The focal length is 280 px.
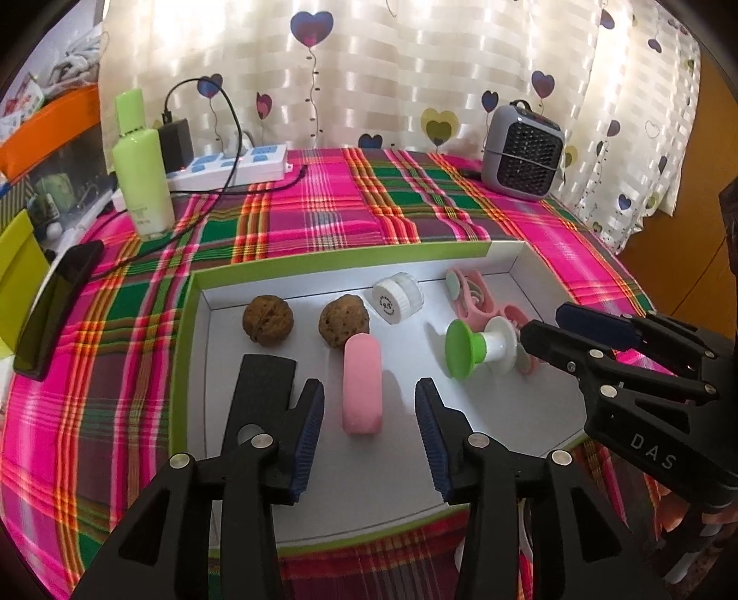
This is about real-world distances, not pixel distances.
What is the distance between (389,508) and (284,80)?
0.501 m

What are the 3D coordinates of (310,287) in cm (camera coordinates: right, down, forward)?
(-3.6, -1.7, 17.5)

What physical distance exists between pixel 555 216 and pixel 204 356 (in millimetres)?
447

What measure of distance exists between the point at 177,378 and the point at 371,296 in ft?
0.417

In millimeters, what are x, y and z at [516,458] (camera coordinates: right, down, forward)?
(42, 40, 65)

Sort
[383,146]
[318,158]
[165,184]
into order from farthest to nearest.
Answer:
1. [383,146]
2. [318,158]
3. [165,184]

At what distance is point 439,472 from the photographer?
7.0 cm

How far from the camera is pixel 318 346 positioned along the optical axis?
0.159 metres

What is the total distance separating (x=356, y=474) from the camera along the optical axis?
117 mm

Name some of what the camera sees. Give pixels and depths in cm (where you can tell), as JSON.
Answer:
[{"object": "shallow white box", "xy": [322, 489], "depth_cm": 11.1}, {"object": "dark phone", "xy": [55, 304]}, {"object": "grey heater", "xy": [523, 149], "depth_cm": 28.3}, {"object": "pink oblong case", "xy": [362, 385], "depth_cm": 12.3}, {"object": "small white-capped jar", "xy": [398, 298], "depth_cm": 15.5}, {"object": "green bottle", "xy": [140, 170]}]

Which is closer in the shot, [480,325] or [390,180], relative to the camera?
[480,325]

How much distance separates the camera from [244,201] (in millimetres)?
261

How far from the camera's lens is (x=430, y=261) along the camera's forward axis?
0.187m

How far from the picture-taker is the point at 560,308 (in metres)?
0.148

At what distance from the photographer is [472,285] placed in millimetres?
183

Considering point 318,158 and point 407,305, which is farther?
point 318,158

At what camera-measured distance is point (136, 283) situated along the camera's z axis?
0.177 metres

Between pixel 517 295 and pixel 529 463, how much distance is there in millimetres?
170
